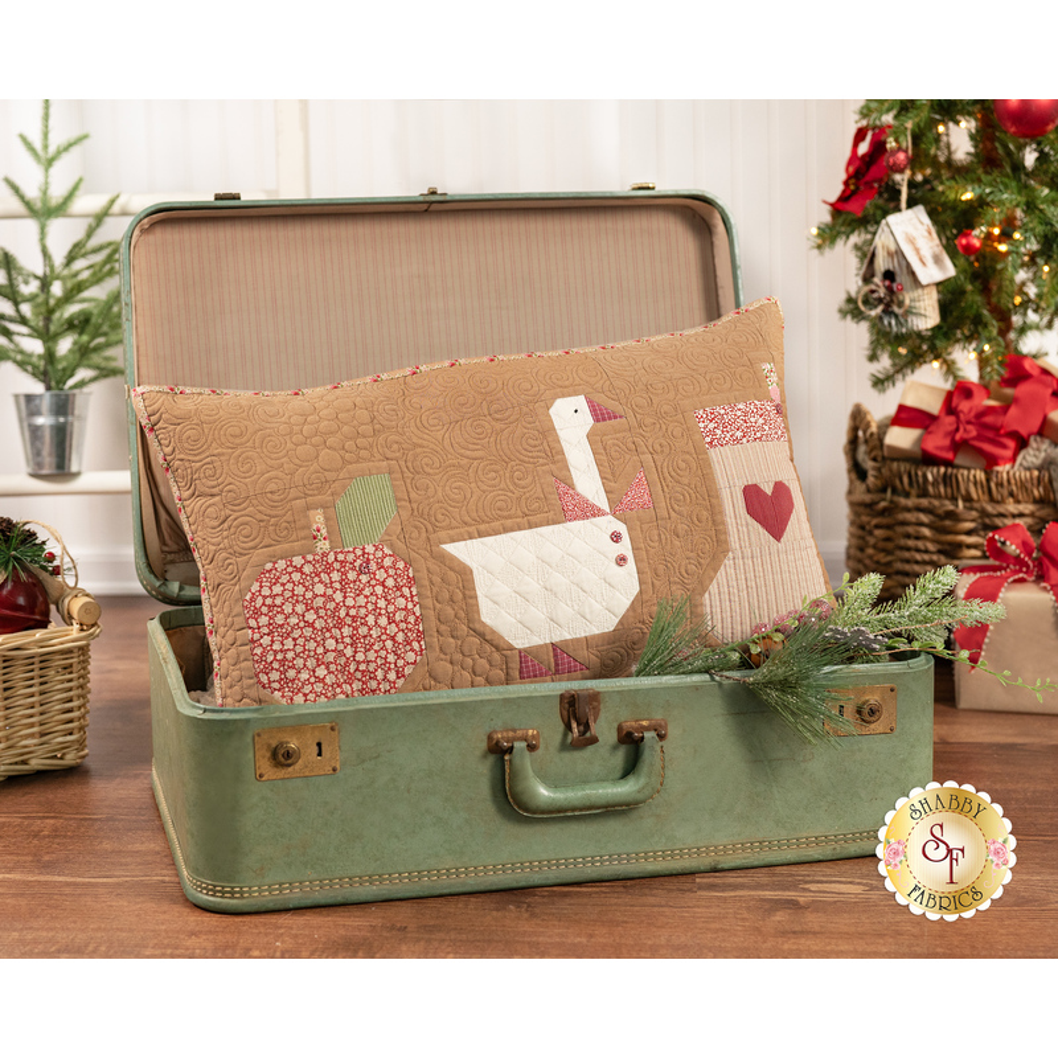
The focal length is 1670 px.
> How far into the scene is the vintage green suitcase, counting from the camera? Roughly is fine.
1.4 meters
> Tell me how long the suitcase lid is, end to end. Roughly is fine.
0.7 meters
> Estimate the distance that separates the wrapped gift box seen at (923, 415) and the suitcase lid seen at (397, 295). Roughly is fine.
0.8 meters
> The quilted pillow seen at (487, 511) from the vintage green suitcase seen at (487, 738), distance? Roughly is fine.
0.2 meters
